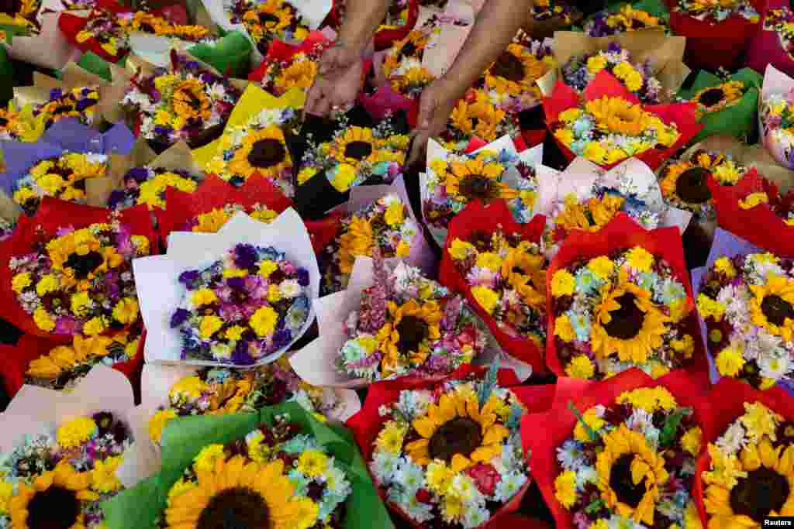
Operator: Along the viewing direction, how far away is the sunflower at column 458, row 431, in metres? Reply in plain English.
Robot: The estimated depth of the sunflower at column 458, row 431 from the camera is 1.041 m.
Operator: To pick up the floral arrangement display at column 621, row 304, how wide is it across, in metres? Reply in plain English.
Robot: Edge to edge, the floral arrangement display at column 621, row 304 spans 0.186 m.
Operator: How wide does the hand have to open to take the sunflower at column 458, row 431, in metres? Reply in plain English.
Robot: A grasp on the sunflower at column 458, row 431 requires a jaw opening of about 0.118 m.
Operator: Say the depth of the bouquet of flowers at column 235, row 393. (in metres) Reply in plain English.
Robot: Relative to the camera, the bouquet of flowers at column 235, row 393 sits at a depth of 1.148 m.
